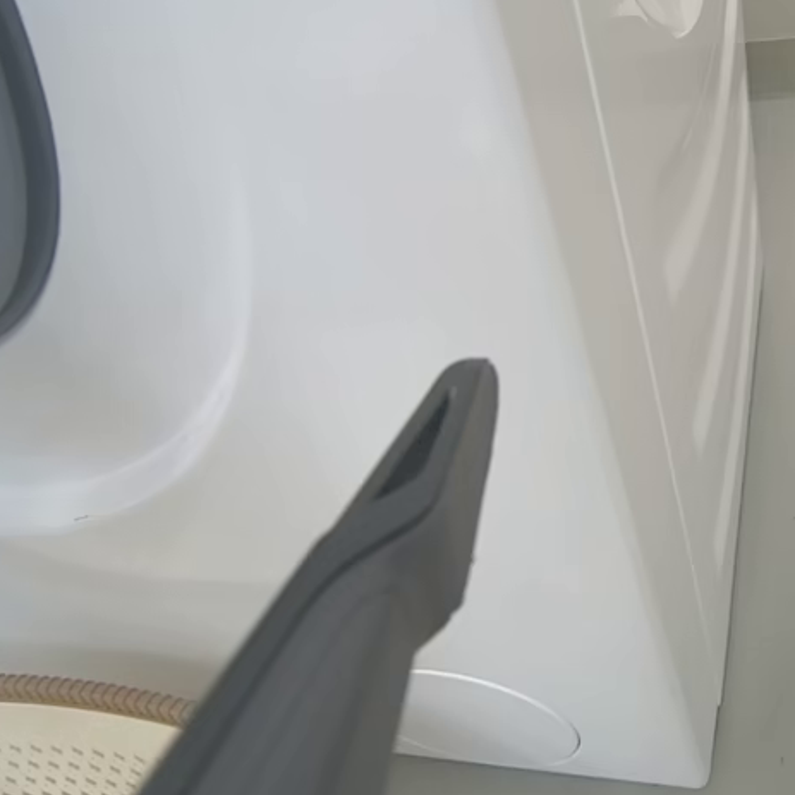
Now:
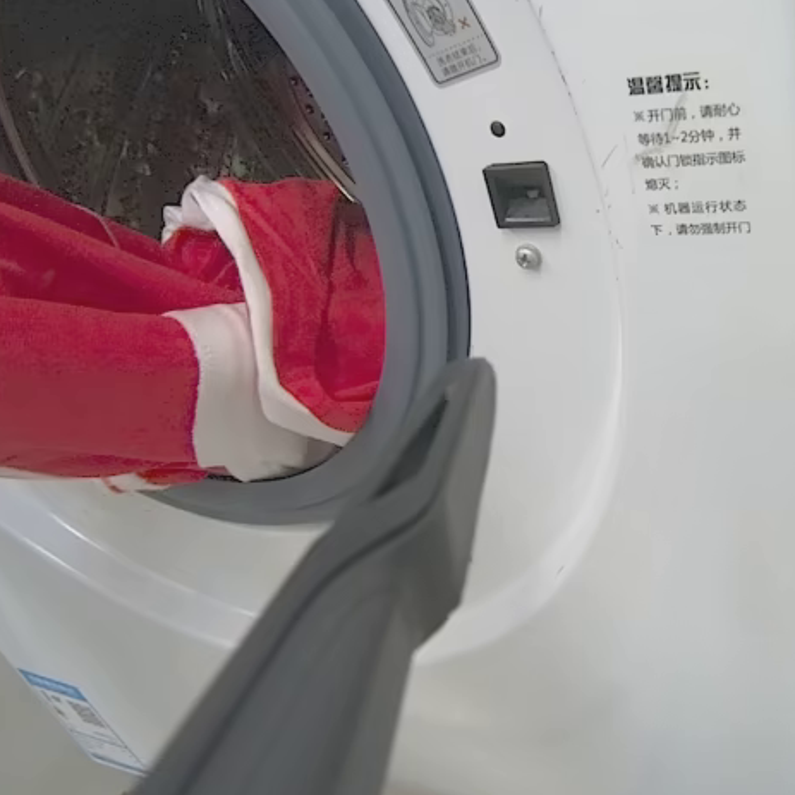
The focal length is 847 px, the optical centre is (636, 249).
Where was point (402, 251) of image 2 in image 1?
out of view
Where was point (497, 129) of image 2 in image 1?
out of view
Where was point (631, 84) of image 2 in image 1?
out of view
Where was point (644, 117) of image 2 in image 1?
out of view
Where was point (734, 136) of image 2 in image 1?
out of view
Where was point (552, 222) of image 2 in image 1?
out of view
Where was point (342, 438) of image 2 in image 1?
out of view
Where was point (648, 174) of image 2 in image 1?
out of view
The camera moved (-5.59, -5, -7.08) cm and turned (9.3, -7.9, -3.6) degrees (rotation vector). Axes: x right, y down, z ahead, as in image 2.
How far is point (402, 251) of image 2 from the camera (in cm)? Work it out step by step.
In image 1: out of view, so can't triangulate
Depth ~ 27.9 cm
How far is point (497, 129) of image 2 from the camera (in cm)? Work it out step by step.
In image 1: out of view, so can't triangulate
Depth ~ 24.6 cm
